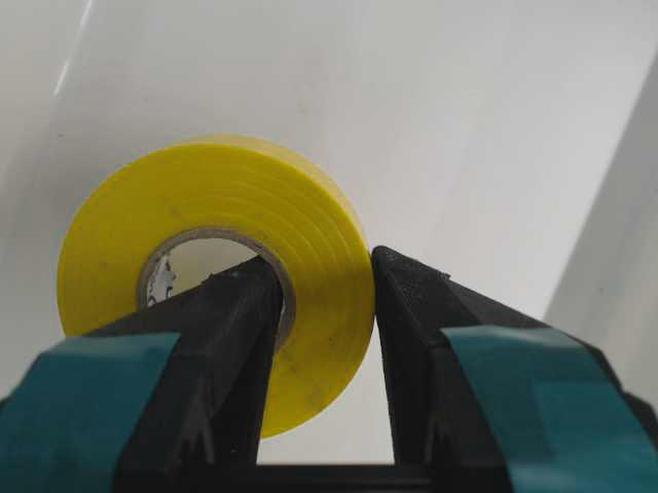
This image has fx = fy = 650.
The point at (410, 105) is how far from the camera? That's 0.192 m.
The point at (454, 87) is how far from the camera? That's 0.192 m.
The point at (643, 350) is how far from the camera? That's 0.183 m.
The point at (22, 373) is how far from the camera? That's 0.197 m.
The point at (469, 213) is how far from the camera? That's 0.196 m.
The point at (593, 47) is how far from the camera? That's 0.191 m.
